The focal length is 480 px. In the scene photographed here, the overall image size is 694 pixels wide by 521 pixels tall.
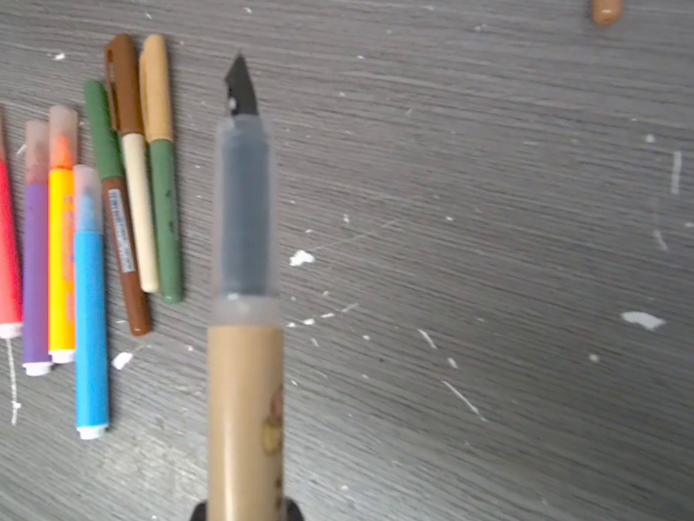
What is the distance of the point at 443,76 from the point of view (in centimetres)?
23.7

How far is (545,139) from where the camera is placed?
0.228m

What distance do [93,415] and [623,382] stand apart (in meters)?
0.228

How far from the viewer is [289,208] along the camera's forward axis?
0.767ft

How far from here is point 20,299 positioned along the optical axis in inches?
9.21

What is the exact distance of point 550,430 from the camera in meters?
0.211

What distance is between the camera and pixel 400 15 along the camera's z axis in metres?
0.243

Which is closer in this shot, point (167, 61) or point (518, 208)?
point (518, 208)

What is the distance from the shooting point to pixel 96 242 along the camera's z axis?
0.759 ft

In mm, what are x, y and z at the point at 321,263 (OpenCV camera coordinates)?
(-14, 1, 229)

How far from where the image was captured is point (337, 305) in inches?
8.86

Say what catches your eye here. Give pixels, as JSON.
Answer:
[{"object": "uncapped tan pen", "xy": [247, 397]}]

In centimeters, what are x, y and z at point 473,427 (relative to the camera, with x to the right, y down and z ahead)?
(4.9, 6.4, 21.3)

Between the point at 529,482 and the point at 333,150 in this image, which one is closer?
the point at 529,482

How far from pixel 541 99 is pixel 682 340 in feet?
0.341

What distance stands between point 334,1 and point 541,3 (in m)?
0.094

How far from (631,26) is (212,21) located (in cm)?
19.5
